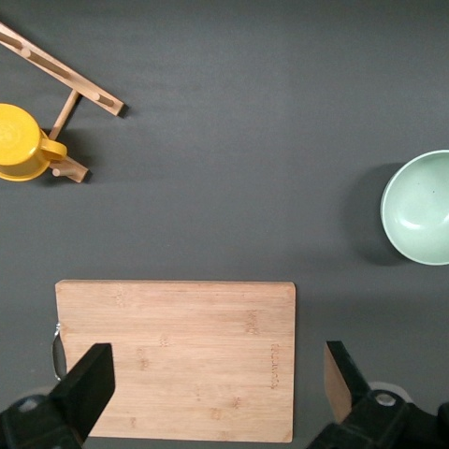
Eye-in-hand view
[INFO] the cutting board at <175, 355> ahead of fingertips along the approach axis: 13 inches.
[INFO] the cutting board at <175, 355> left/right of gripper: Left.
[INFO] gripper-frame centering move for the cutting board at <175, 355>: 3 inches left, then 6 inches down.
